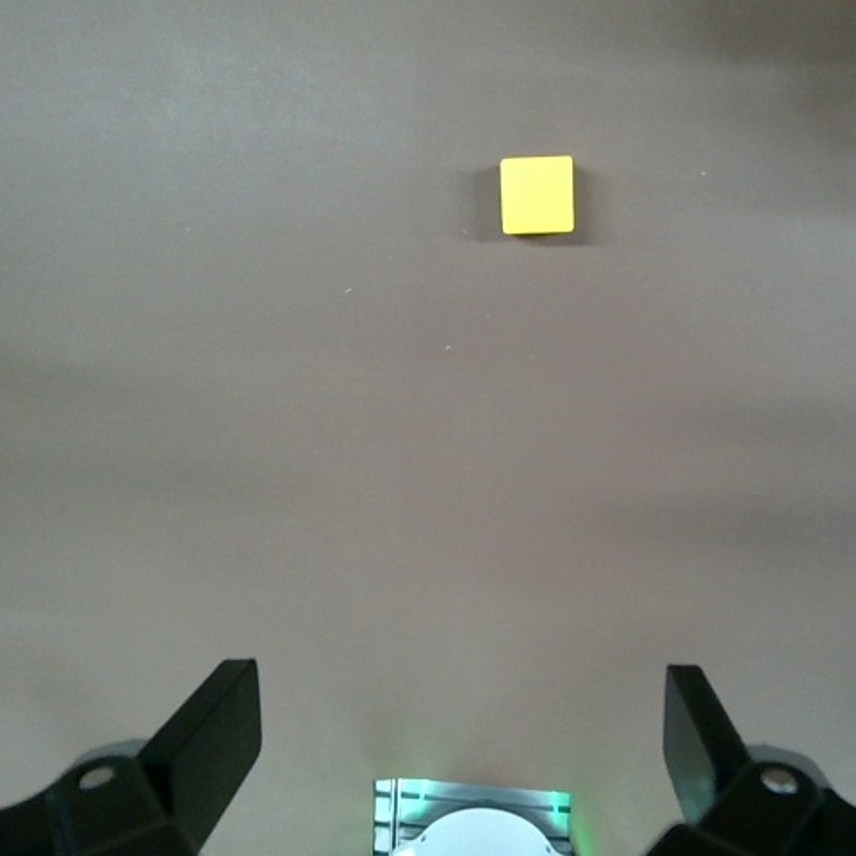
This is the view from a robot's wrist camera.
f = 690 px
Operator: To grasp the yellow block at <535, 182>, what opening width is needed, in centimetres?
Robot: 4.9 centimetres.
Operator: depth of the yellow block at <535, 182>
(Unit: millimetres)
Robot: 469 millimetres.
